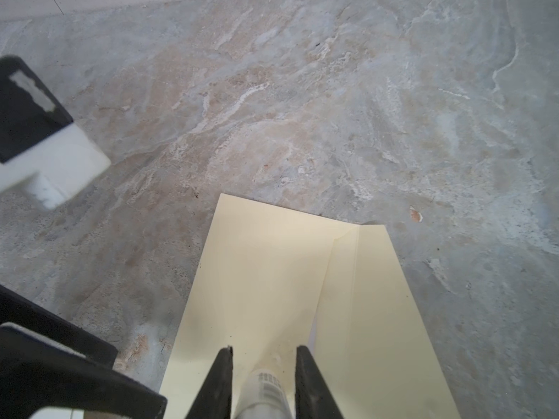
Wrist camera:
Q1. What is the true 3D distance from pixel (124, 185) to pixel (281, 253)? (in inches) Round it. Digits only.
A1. 6

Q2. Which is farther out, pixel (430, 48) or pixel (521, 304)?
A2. pixel (430, 48)

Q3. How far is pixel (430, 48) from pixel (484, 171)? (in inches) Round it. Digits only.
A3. 5

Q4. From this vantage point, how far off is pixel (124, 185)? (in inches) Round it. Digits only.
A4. 8

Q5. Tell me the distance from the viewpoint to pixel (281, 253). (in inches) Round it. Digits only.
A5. 7

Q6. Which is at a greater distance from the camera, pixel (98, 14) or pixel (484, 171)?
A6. pixel (98, 14)

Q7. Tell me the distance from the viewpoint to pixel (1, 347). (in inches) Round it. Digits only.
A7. 2

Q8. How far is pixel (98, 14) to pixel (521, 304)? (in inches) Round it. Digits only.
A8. 20

